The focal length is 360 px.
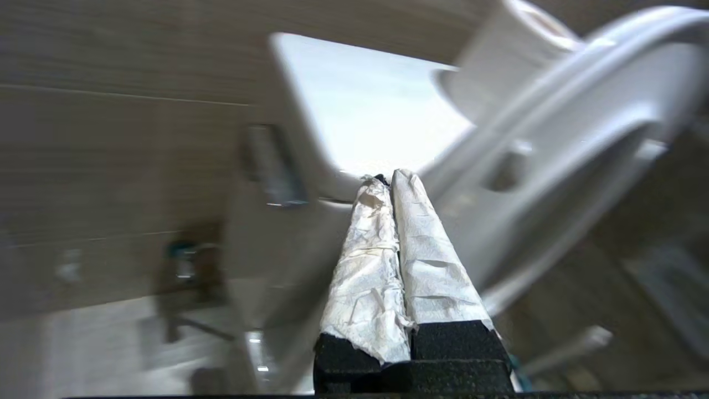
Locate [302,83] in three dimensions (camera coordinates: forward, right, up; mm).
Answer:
(279, -42, 94)

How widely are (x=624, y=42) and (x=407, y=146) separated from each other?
145 mm

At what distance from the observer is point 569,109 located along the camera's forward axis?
0.226m

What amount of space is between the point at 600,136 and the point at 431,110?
5.23 inches

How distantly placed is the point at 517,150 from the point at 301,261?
0.617 ft

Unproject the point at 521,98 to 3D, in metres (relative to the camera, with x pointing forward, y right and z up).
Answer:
(0.218, 0.101, 0.064)

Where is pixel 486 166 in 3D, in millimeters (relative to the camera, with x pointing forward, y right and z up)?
(232, 84, 25)

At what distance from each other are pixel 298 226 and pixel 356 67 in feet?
0.498

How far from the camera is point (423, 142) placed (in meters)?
0.290

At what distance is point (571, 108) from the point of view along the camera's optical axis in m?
0.227

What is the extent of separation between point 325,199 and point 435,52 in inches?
17.52

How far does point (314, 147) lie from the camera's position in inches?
9.90

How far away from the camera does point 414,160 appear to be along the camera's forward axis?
27.1 centimetres

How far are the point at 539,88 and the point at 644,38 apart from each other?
0.065 metres

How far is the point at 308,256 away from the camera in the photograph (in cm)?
30.0

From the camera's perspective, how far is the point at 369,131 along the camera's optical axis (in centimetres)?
27.1

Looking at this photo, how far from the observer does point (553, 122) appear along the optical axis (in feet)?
0.744

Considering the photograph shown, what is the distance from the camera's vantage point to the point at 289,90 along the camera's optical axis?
279 mm
